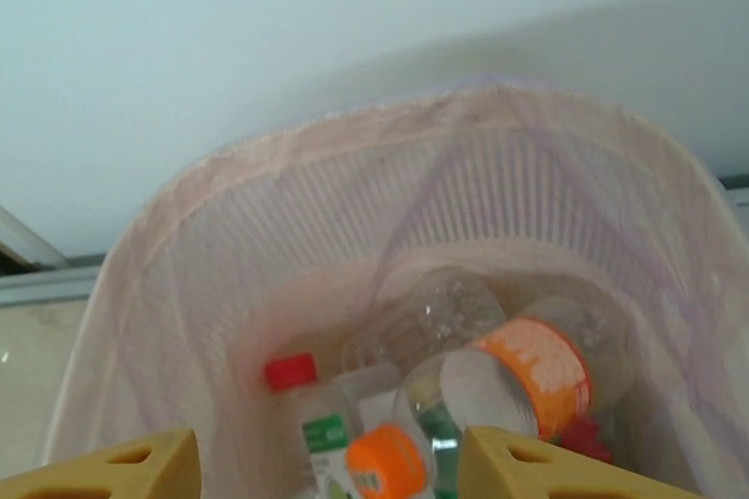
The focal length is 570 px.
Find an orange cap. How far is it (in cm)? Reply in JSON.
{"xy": [385, 464], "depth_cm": 22.7}
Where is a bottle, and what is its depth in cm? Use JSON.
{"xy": [450, 308], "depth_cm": 34.1}
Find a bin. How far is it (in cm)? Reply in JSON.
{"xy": [302, 225], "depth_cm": 31.2}
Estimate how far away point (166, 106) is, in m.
0.545
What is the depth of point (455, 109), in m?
0.250
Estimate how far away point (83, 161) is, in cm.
62.5
